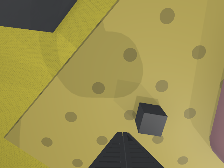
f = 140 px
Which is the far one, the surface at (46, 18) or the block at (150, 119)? The surface at (46, 18) lies farther out.
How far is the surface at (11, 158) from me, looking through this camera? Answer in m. I'd say 1.120 m.
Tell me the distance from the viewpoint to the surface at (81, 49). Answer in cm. Depth: 15.8 cm.
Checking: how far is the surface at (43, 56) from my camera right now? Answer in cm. It's roughly 87.4 cm from the lens.
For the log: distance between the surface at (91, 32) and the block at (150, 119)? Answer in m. Somewhere around 0.116 m.
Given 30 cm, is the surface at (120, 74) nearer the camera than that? yes
